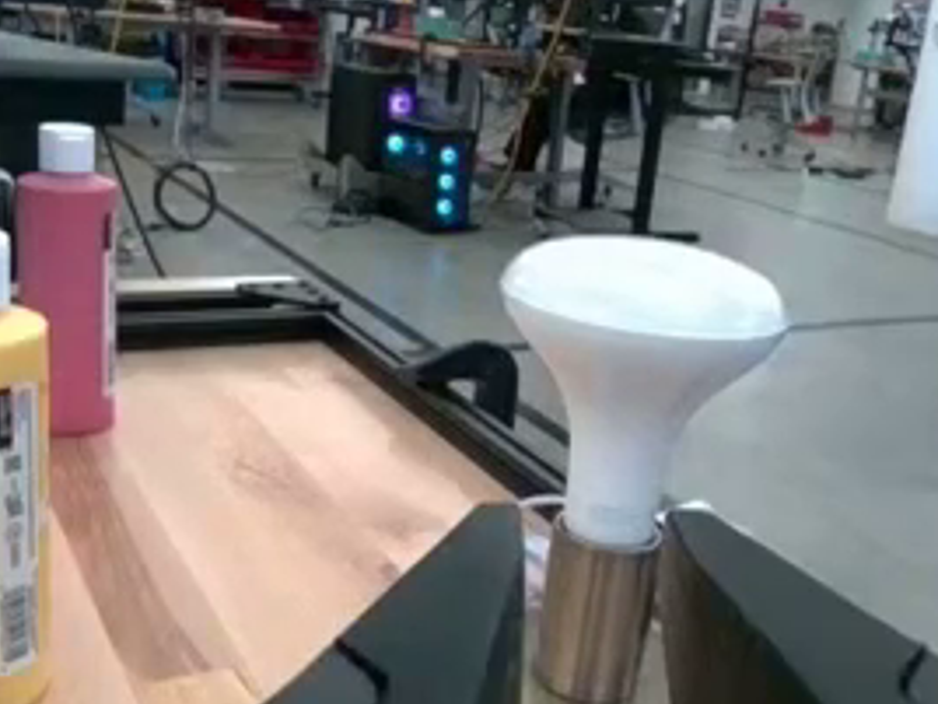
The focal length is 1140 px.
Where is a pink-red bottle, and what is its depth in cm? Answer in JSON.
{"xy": [71, 194], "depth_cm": 57.6}
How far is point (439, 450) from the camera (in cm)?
65.7
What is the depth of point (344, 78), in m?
5.794
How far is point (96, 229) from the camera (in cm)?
58.8
